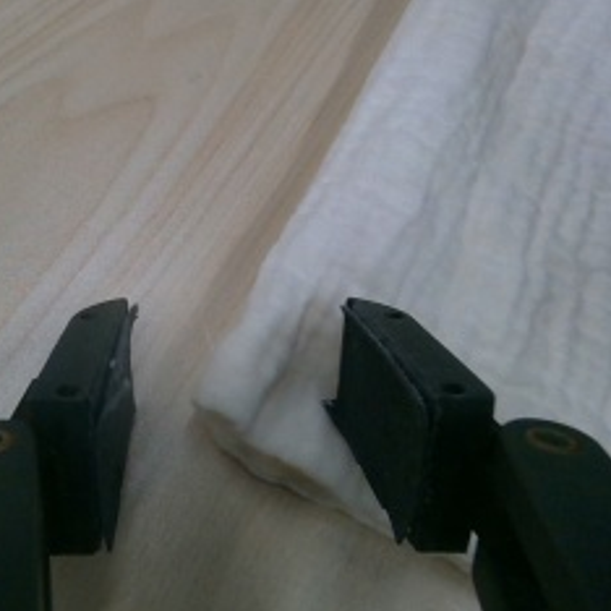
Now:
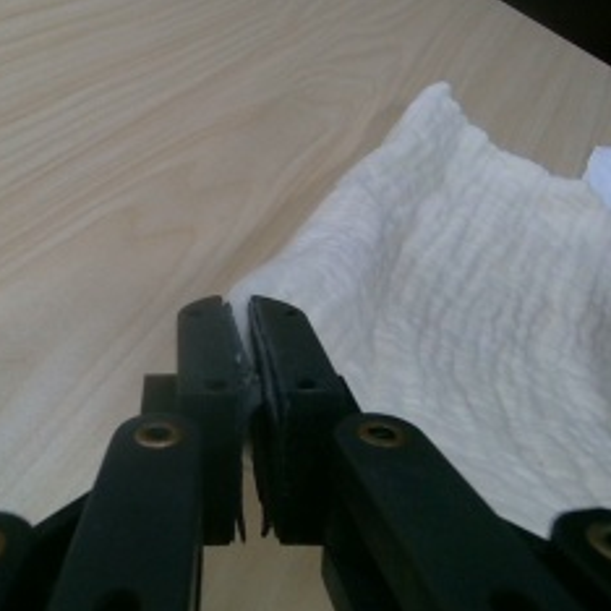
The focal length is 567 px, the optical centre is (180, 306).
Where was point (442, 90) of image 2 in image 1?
out of view
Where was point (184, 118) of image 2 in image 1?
out of view
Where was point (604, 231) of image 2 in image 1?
out of view
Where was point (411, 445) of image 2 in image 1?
on the gripper
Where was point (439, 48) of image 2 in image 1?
out of view
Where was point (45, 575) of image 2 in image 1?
on the gripper
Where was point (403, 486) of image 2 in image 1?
on the gripper
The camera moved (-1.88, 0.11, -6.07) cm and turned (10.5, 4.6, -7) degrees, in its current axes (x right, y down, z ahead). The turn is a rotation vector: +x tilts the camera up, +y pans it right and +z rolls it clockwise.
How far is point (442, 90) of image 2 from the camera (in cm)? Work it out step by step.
In image 1: out of view, so can't triangulate
Depth: about 29.9 cm
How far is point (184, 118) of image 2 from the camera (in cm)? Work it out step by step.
In image 1: out of view, so can't triangulate
Depth: about 24.8 cm
